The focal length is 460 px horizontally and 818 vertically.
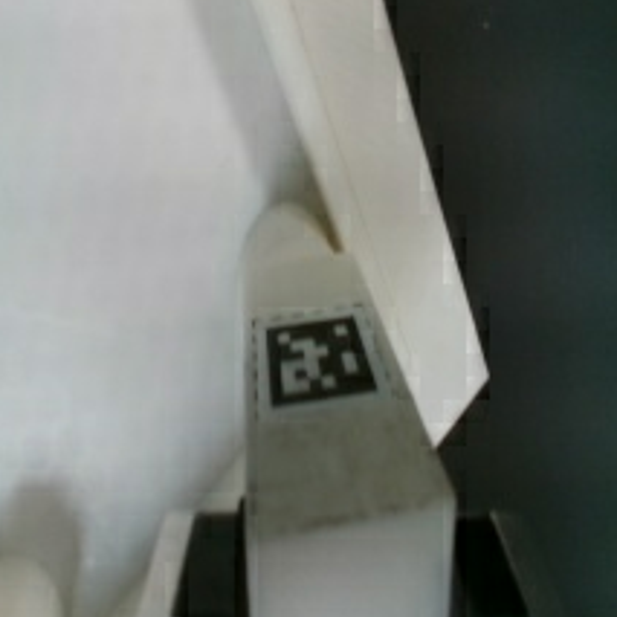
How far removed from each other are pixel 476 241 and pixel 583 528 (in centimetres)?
10.3

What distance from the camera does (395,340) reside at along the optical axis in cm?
14.0

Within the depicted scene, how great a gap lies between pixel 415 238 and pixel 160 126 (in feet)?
0.26

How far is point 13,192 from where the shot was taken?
0.437 feet

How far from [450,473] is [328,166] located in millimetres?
102

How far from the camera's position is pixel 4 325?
14.0 cm

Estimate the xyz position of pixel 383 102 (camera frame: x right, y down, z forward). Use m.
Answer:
(0.021, -0.032, 0.125)

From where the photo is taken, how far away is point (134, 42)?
0.13 metres

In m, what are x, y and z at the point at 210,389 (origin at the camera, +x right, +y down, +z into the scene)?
(-0.034, 0.016, 0.157)

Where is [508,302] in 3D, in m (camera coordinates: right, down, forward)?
(0.078, -0.001, 0.179)

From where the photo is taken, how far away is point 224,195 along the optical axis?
5.74 inches

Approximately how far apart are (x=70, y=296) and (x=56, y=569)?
0.184ft

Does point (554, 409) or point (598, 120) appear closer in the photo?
point (598, 120)

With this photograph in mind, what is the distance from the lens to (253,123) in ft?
0.47

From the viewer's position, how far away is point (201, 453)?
0.527 feet

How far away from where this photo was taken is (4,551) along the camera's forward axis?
15.3 centimetres

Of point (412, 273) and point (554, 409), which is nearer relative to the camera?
point (412, 273)

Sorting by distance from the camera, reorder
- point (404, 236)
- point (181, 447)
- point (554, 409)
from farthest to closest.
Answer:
point (554, 409) > point (181, 447) > point (404, 236)

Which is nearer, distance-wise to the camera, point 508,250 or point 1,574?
point 1,574

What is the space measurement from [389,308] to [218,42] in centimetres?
6.8

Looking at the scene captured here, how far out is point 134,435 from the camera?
15.5cm

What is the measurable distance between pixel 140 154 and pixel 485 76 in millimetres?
116

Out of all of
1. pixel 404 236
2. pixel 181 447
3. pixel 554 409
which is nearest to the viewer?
pixel 404 236
